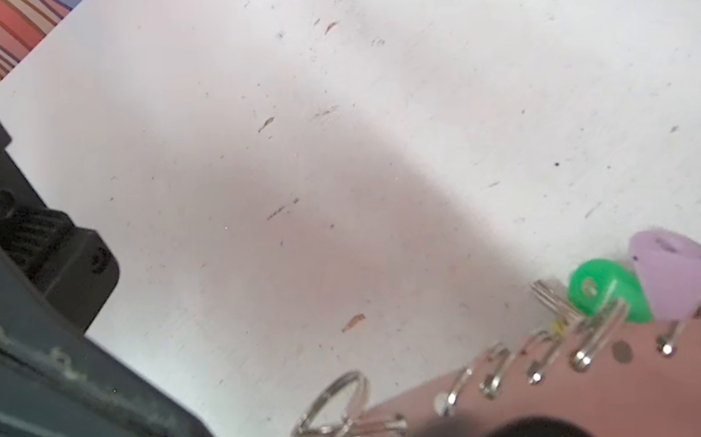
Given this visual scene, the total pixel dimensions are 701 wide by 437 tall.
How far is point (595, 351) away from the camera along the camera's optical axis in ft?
0.407

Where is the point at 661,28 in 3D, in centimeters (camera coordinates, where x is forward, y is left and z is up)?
(22.5, -11.2, 6.7)

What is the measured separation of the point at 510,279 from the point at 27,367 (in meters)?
0.156

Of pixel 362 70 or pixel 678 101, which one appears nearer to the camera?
pixel 678 101

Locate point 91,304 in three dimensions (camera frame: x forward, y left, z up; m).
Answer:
(0.161, 0.076, -0.023)

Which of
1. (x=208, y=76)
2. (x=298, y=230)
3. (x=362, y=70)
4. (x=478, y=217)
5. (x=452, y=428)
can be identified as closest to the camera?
(x=452, y=428)

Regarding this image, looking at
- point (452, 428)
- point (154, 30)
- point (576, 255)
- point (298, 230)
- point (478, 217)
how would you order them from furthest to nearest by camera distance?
1. point (154, 30)
2. point (298, 230)
3. point (478, 217)
4. point (576, 255)
5. point (452, 428)

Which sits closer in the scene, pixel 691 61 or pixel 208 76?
pixel 691 61

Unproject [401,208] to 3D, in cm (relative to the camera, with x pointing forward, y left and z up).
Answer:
(23.8, -1.9, 0.4)

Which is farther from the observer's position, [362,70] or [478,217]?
[362,70]

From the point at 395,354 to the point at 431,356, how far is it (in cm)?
1.3

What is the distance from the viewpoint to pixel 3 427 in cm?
8.5

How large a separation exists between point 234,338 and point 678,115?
0.593ft

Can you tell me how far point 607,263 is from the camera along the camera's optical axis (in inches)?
7.55

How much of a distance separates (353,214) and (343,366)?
60 millimetres

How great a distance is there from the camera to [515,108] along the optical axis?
9.31 inches

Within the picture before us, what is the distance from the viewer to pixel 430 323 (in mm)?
210

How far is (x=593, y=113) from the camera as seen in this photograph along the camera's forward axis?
0.725 ft

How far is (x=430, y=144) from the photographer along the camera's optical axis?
0.246 m

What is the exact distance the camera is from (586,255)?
0.199 m

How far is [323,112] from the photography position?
11.18 inches

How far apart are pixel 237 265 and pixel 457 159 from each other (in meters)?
0.106

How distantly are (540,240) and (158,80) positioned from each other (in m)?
0.268
